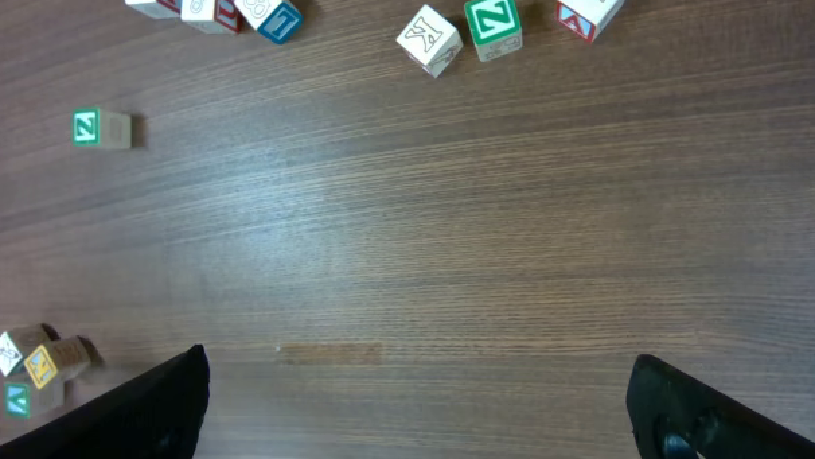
I'm the arm. In my wrist camera, how far is the cream cube seen at 429,39 above or below where I'm pointing? (in inches)
Answer:
2.3in up
vertical distance from gripper axis to the green cube seen at 492,10 (end-effector frame)? (in inches)
Answer:
3.0in up
Where does the green cube seen at 492,10 sit, left or right, with respect to the gripper?
Answer:
right
